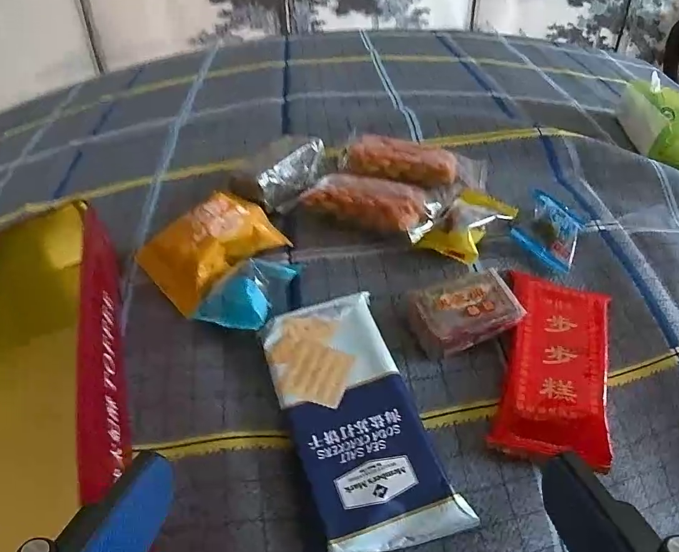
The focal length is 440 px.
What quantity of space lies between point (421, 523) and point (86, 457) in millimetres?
128

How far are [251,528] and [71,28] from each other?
46.45 inches

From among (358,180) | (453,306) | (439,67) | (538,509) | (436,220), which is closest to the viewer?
(538,509)

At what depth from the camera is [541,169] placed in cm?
31.7

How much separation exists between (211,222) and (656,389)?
10.33 inches

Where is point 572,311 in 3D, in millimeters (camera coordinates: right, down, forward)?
(124, 16, 210)

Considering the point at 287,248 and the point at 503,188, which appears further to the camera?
the point at 503,188

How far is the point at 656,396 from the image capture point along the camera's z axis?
7.18 inches

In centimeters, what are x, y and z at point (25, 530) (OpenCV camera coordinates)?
(-15.7, 11.7, 14.6)

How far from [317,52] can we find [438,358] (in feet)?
1.449

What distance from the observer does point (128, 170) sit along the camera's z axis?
1.109ft

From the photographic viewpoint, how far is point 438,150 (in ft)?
0.988

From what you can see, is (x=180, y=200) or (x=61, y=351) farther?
(x=180, y=200)

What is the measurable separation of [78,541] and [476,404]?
173mm

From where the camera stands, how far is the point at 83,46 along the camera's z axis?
34.30 inches

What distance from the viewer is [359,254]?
25.6 centimetres

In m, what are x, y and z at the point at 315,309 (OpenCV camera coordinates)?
(-0.011, 0.016, 0.210)

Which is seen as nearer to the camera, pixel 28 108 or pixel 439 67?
pixel 439 67

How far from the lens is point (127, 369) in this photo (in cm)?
20.9

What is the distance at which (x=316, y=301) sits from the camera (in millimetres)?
232

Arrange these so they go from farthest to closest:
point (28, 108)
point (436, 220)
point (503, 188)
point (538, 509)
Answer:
point (28, 108) → point (503, 188) → point (436, 220) → point (538, 509)

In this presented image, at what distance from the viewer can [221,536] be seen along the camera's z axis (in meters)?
0.152

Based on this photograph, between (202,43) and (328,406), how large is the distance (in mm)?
1048
